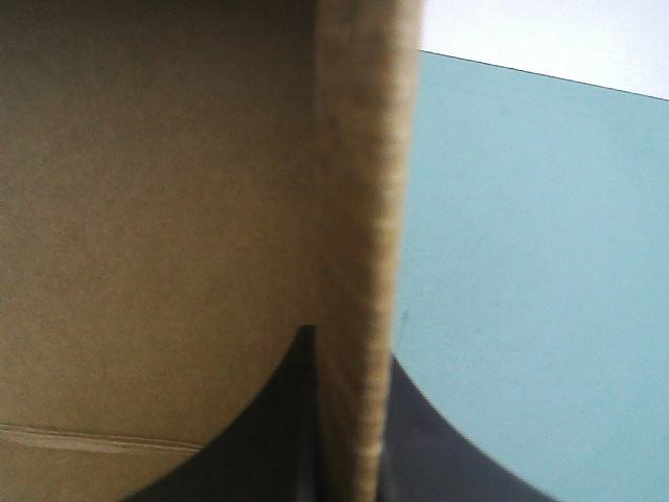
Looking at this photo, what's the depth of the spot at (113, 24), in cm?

The spot at (113, 24) sits about 15 cm away.

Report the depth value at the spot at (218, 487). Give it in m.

Looks like 0.06 m.

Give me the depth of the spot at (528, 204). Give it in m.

Close to 0.56 m.

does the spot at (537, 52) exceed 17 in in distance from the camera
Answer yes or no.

yes

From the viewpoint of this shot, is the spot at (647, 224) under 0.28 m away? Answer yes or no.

no

